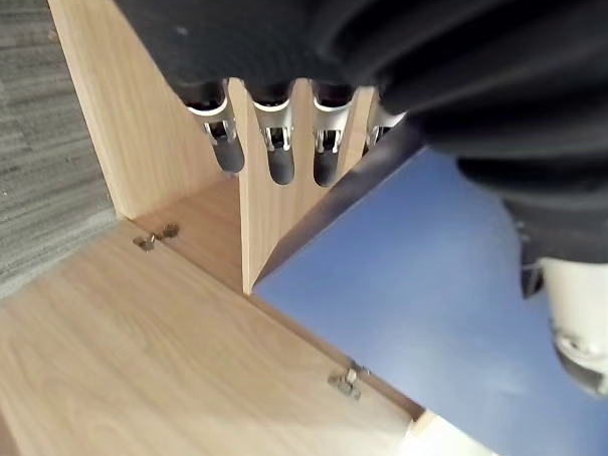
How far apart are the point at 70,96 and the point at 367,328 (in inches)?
30.30

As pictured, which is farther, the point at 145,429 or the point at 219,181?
the point at 219,181

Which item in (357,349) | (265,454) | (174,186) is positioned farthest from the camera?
(174,186)

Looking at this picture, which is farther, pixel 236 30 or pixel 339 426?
pixel 339 426

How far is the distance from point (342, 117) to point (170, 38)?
0.234ft

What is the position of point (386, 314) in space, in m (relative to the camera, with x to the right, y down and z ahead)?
(0.036, 0.038, 0.131)

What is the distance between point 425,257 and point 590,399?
0.09 metres

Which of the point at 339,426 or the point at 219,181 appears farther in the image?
the point at 219,181

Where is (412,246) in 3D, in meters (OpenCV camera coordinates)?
(0.038, 0.007, 0.106)

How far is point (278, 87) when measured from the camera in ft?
0.40

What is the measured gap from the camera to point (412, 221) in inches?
3.92

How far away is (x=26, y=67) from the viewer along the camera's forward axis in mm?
567

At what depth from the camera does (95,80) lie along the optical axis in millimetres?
619

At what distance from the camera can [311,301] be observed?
0.475ft

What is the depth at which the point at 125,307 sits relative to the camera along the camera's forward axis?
640mm

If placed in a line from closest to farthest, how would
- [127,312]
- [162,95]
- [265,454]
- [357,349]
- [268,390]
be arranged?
1. [357,349]
2. [265,454]
3. [268,390]
4. [127,312]
5. [162,95]

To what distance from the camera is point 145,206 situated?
81.5 centimetres

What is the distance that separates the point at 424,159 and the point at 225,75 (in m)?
0.06

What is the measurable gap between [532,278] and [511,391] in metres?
0.07

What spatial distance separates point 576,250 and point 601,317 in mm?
25

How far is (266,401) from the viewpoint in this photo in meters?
0.52

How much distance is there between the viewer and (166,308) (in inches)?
25.12

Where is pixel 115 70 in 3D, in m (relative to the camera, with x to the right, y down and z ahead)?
(-0.375, -0.312, 0.635)
